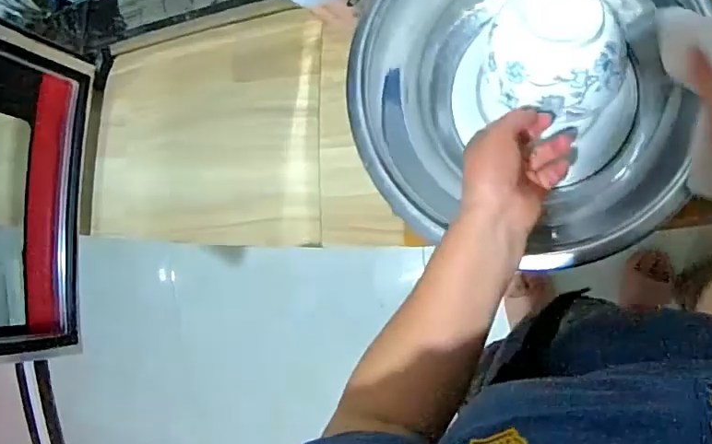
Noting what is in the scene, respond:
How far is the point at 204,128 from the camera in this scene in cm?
67.9

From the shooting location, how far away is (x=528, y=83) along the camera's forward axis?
0.45 m

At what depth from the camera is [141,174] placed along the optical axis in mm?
713

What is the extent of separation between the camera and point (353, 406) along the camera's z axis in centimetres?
39.2

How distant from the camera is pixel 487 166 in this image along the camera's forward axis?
1.290ft

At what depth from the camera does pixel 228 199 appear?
0.69 metres
